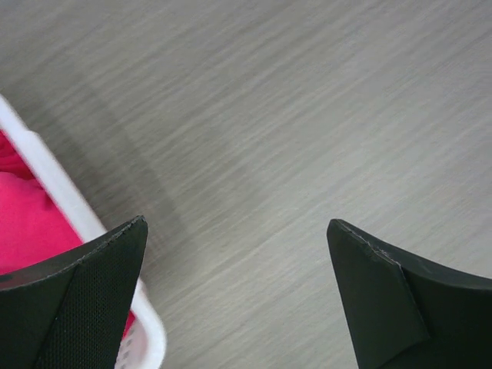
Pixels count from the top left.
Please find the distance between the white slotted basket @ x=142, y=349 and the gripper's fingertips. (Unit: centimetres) About 15.6 cm
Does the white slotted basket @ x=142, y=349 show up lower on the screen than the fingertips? Yes
